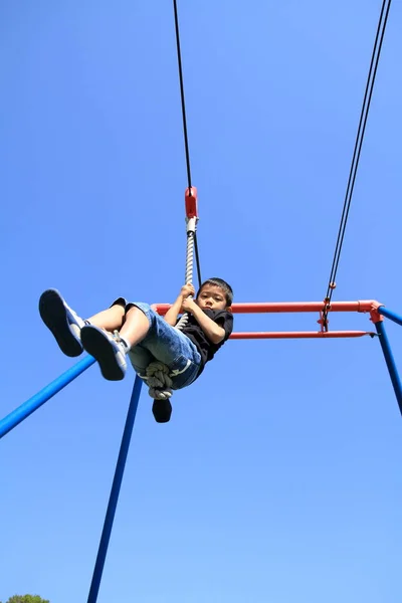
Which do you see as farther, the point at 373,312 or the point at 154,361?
the point at 373,312

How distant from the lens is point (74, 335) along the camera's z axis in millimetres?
1993

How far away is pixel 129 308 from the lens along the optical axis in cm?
217

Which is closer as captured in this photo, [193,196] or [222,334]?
[222,334]

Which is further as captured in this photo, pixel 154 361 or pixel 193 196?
pixel 193 196

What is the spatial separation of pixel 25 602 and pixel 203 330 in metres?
27.5

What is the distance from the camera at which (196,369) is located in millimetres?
2439

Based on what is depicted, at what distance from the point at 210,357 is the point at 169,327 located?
21.6 inches

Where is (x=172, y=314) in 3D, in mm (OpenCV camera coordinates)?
(-163, 71, 2727)

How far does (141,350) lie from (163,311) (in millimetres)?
2034

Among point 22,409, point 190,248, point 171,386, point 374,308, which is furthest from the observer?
point 374,308

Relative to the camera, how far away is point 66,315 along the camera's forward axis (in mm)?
1943

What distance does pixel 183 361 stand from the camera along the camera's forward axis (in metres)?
2.33

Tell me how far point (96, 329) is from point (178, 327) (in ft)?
2.82

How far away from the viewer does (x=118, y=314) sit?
2.17 m

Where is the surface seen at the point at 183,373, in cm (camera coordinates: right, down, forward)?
(-9, 35, 237)

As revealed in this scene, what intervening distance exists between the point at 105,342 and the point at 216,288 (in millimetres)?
1425

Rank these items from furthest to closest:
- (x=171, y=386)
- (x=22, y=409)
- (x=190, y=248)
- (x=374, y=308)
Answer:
(x=374, y=308), (x=190, y=248), (x=171, y=386), (x=22, y=409)

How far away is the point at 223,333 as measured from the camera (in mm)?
2609

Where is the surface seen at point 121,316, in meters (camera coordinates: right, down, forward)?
(-0.36, 0.07, 2.17)

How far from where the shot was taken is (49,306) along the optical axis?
1925 millimetres

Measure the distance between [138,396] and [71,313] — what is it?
6.83ft

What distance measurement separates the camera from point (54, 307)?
1927 millimetres
